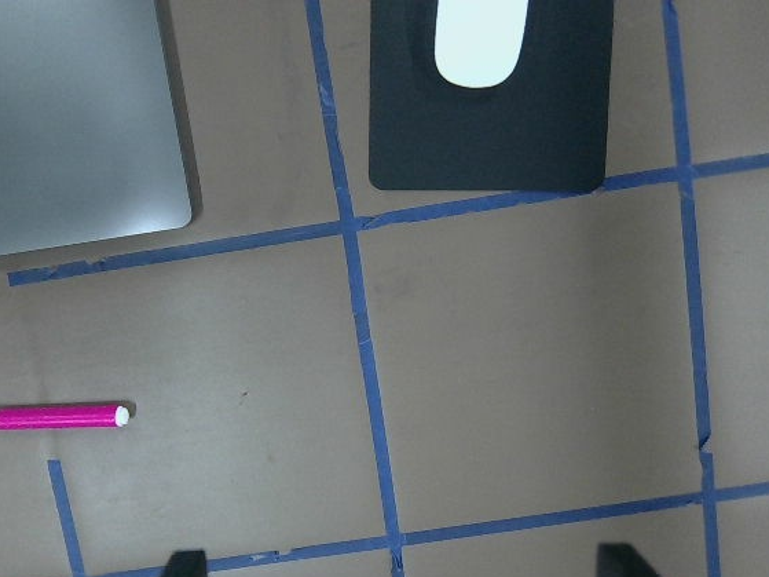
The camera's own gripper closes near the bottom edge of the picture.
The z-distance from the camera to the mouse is 424 millimeters.
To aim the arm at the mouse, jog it 72 millimeters to the right and 231 millimeters up.
